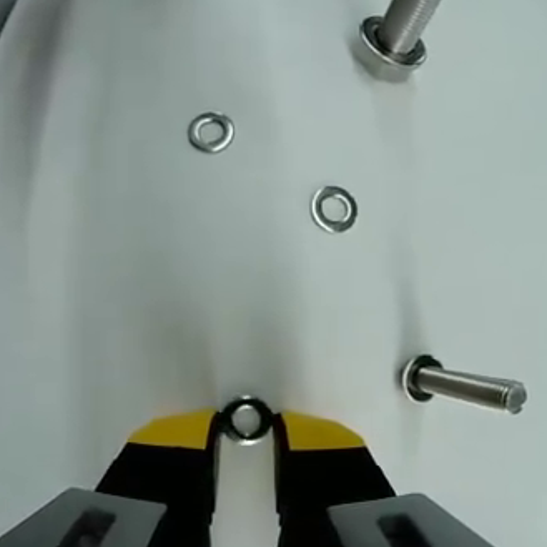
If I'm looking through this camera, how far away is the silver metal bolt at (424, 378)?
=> 11.4 cm
